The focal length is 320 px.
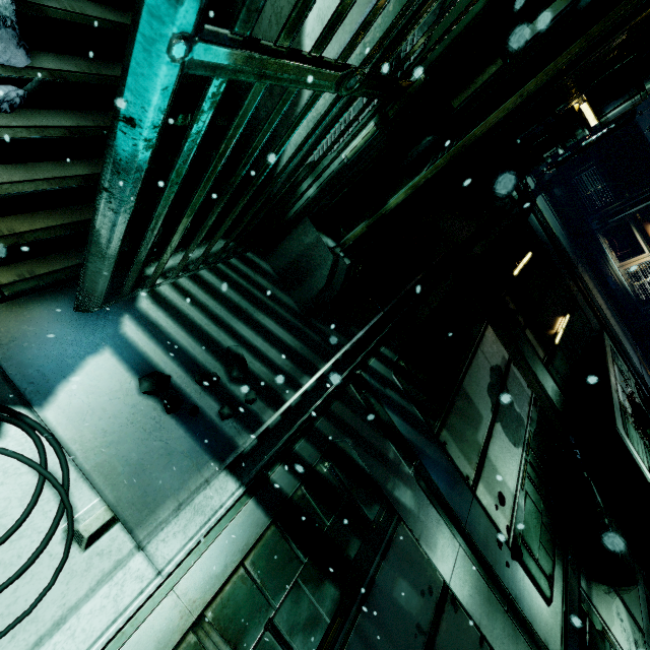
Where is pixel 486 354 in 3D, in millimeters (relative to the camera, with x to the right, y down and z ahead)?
(2315, 428, 4645)

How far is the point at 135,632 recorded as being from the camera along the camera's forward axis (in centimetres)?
141

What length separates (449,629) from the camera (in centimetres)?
246

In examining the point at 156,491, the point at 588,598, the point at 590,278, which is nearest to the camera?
the point at 156,491

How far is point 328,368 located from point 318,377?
143mm

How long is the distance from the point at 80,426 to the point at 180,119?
1812 mm

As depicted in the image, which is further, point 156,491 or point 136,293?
point 136,293

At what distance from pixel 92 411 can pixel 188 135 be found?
1.38m

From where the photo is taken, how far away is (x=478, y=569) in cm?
292

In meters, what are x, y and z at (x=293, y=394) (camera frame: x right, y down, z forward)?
(-0.23, 0.51, 2.36)

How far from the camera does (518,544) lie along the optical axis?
3.42m

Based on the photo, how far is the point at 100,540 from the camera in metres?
1.44

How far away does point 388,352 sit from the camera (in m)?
3.25

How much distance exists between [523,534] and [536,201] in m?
7.73

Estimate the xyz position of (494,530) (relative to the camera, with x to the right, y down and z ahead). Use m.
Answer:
(1.70, 2.07, 3.26)

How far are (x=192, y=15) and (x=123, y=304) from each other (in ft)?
5.18

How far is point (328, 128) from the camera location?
148 cm

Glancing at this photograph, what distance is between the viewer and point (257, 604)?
1.73 metres

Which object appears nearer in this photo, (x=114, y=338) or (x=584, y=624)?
(x=114, y=338)

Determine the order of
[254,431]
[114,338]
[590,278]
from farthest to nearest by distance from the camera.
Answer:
[590,278], [254,431], [114,338]

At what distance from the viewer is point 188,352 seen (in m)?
2.00

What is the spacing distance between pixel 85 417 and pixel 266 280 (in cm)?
147
